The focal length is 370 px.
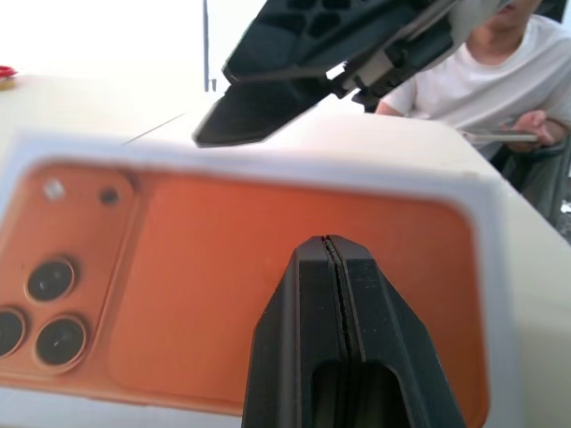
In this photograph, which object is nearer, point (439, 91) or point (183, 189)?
point (183, 189)

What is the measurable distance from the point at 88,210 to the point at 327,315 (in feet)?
0.374

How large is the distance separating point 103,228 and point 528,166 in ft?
3.425

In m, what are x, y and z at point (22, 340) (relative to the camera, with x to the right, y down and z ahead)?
(-0.088, 0.043, 0.123)

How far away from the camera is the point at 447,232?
12.8 cm

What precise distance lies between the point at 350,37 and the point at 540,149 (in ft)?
3.298

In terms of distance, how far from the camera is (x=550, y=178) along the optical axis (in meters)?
0.901

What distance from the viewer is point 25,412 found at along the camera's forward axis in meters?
0.116

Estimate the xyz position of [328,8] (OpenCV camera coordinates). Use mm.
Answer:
(12, -58, 103)

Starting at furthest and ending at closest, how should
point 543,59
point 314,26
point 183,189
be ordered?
point 543,59 → point 183,189 → point 314,26

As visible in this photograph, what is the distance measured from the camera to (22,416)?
11.6cm

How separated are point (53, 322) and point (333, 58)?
126 millimetres

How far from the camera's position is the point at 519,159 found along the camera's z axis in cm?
92.2

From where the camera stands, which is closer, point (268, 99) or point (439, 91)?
point (268, 99)

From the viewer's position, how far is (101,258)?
0.133 meters

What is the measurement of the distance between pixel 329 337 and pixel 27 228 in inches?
5.12

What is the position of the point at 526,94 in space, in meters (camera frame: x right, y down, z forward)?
(0.577, -0.286, 0.864)

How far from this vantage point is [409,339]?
6.2 cm

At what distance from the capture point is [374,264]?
7.5cm

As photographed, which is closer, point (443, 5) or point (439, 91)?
point (443, 5)

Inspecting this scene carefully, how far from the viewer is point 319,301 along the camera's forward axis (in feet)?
0.217

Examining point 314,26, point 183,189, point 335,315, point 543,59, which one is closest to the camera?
point 335,315

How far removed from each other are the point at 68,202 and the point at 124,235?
2.8 centimetres
